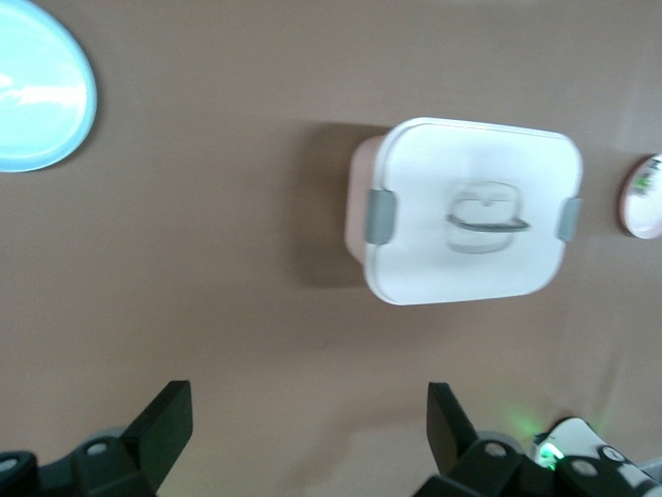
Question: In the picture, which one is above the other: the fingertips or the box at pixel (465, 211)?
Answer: the box at pixel (465, 211)

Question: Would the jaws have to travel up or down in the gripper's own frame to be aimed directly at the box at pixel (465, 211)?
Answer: up

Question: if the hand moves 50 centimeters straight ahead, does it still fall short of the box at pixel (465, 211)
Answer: nope

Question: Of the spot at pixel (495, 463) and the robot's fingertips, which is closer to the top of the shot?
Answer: the robot's fingertips

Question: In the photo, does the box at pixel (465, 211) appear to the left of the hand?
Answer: nope

